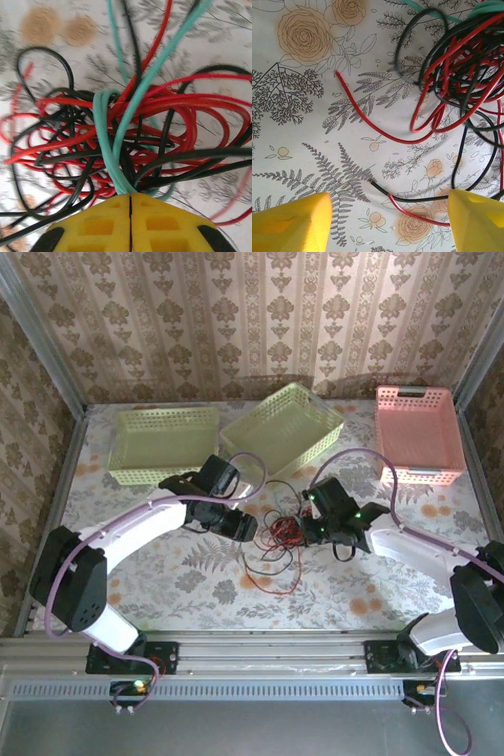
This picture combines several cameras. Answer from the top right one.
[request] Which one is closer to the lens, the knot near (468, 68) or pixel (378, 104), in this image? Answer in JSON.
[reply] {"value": "knot near (468, 68)"}
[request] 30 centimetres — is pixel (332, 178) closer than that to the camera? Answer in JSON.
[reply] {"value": true}
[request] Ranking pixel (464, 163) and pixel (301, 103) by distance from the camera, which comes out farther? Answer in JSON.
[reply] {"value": "pixel (464, 163)"}
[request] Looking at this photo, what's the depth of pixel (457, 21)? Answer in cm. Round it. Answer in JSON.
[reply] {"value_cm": 19}
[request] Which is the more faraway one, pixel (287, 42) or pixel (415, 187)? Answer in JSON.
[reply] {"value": "pixel (415, 187)"}
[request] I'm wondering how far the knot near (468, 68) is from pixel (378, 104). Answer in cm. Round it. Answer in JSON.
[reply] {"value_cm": 8}
